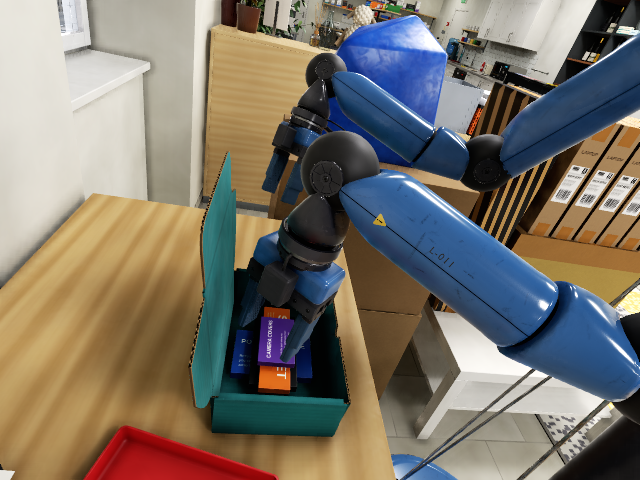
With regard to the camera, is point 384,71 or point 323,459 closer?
point 323,459

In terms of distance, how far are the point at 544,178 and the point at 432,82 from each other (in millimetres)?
507

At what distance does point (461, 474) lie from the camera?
1.412 m

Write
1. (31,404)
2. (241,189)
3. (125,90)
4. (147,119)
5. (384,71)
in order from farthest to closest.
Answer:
1. (241,189)
2. (147,119)
3. (125,90)
4. (384,71)
5. (31,404)

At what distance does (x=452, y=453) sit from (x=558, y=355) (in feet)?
4.776

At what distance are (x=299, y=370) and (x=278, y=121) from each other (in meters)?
2.072

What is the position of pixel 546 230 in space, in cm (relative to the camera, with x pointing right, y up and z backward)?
(80.6, 3.4, -130.4)

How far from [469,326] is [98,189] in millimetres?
1634

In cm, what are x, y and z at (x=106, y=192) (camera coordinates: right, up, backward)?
(-95.1, 21.2, -163.0)

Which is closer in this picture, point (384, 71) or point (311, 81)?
point (311, 81)

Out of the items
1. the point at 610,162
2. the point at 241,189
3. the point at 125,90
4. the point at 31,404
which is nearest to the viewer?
the point at 31,404

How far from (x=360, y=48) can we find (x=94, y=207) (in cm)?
76.8

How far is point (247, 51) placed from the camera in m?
2.146

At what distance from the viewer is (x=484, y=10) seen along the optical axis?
8.356 meters

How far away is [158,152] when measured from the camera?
6.901 feet

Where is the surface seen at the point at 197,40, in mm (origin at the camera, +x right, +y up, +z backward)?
(-628, 1023, -1877)

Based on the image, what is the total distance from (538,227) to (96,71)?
1.819 metres

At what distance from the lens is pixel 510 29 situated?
679.0 centimetres

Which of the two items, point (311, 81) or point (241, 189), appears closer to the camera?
point (311, 81)

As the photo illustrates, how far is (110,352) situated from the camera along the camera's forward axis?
1.793 ft

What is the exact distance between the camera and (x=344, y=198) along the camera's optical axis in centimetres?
32.0

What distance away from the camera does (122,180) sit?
5.910ft

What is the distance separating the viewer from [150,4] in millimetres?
1714
